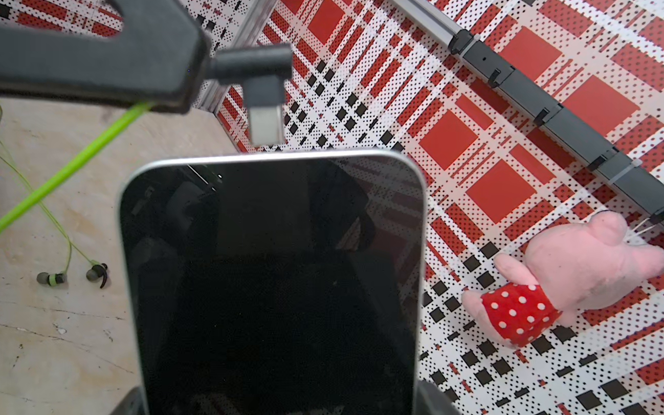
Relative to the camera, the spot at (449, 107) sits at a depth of 24.9 inches.
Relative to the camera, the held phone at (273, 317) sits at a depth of 3.2 inches.
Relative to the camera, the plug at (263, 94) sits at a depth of 3.0 inches.
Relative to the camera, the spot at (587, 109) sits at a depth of 21.0 inches.
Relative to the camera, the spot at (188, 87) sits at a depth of 2.8 inches.
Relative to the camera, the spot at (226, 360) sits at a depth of 3.1 inches.
